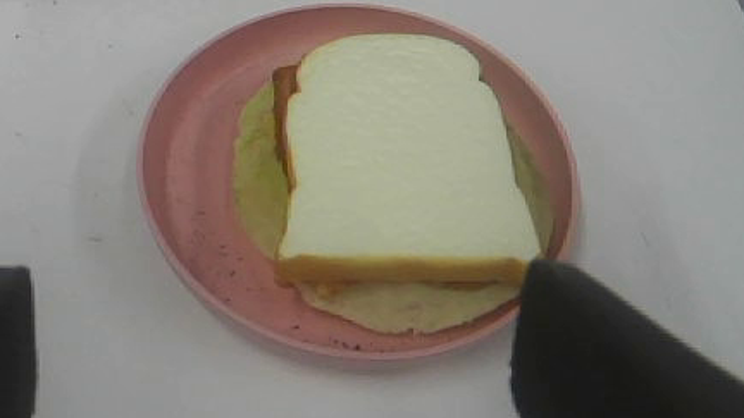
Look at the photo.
Only counting the approach direction, the sandwich @ 405,162 is forward of the fingertip plane by 25cm.
Seen from the wrist camera, the pink plate @ 185,221 is offset from the fingertips by 4cm left.
Centering the tool tip on the sandwich @ 405,162 calls for a sideways translation of 6cm right.
